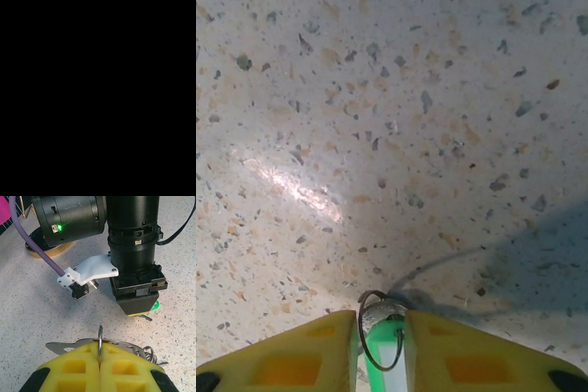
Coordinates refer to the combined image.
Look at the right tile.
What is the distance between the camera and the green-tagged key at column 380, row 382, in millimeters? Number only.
111

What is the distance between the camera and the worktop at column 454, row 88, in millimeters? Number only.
81

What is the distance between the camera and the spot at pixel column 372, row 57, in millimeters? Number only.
82

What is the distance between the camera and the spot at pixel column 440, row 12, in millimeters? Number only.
76

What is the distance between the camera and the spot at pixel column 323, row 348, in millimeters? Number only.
73

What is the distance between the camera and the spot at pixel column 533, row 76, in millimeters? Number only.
77

